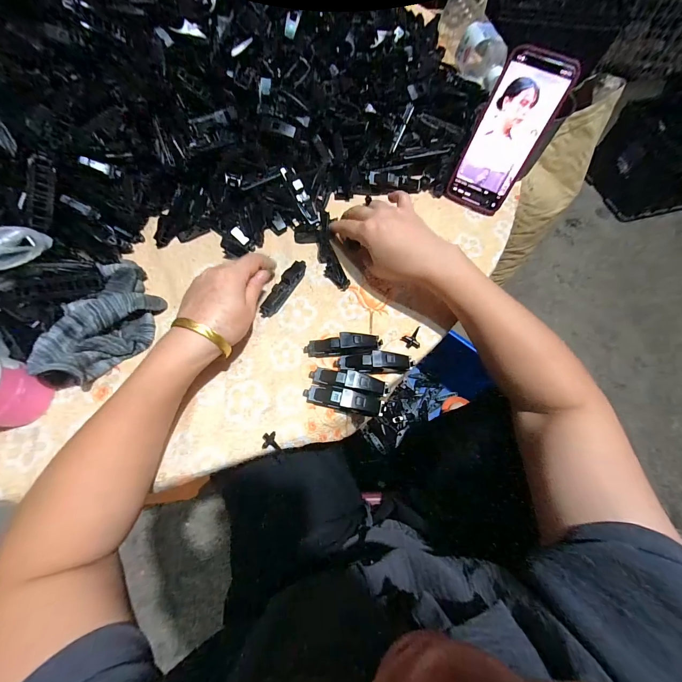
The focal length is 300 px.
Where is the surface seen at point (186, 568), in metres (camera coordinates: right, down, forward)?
(-0.448, 0.661, 0.880)

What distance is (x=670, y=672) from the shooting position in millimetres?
153

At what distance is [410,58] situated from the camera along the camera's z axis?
39.7 centimetres

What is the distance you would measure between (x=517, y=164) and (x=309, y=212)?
0.262m

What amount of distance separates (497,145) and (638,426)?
1.399 meters

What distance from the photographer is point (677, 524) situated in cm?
105.8

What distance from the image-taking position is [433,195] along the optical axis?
16.57 inches

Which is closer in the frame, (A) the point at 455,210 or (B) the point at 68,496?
(B) the point at 68,496

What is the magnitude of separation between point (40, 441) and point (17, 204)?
24.1 cm

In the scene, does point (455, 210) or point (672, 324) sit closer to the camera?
point (455, 210)

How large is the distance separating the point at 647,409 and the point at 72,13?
1773 mm

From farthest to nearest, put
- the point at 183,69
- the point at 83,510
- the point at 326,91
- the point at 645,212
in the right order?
the point at 645,212, the point at 326,91, the point at 183,69, the point at 83,510

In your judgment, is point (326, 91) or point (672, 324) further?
point (672, 324)

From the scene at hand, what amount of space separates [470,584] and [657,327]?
1478 millimetres

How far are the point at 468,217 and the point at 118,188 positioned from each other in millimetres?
430

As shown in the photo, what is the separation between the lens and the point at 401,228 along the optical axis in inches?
12.07

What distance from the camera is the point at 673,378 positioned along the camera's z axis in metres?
1.152

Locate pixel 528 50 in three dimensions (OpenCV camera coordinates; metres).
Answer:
(0.203, -0.315, 0.329)

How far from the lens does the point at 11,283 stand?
30.9 cm

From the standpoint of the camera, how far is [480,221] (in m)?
0.407

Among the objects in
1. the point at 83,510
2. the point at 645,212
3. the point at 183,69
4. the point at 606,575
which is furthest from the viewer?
the point at 645,212

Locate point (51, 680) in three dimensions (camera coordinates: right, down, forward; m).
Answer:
(-0.161, 0.189, 0.169)

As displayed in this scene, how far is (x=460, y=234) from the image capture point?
15.64 inches
